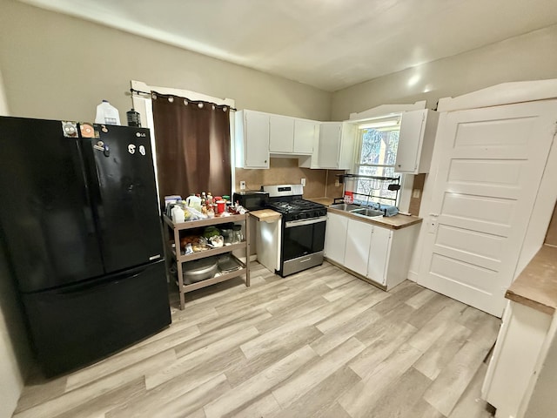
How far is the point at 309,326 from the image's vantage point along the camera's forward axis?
2.04 m

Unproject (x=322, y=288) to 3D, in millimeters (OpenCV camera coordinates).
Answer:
(537, 973, 2637)

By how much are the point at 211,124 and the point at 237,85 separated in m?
0.62

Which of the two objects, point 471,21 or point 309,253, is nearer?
point 471,21

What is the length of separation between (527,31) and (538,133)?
881 mm

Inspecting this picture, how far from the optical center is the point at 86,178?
144 centimetres

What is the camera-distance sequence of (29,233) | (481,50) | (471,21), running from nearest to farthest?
1. (29,233)
2. (471,21)
3. (481,50)

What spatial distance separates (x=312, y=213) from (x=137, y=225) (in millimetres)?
1970

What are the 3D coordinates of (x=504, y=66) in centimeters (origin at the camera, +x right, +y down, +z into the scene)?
(210, -132, 200)

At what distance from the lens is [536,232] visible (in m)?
1.92

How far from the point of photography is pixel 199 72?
2443mm

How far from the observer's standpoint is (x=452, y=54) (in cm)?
227

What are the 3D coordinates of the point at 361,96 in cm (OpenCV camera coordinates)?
(123, -167, 320)

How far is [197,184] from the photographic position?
261cm

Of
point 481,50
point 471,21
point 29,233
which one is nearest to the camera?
point 29,233

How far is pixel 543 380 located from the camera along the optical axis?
1013mm

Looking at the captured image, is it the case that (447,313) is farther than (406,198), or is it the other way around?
(406,198)

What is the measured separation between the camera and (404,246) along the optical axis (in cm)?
263

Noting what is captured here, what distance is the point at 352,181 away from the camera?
11.5 ft

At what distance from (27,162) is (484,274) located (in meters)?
3.86

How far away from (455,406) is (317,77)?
3553mm

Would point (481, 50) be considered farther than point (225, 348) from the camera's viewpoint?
Yes

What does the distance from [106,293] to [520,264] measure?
358 centimetres
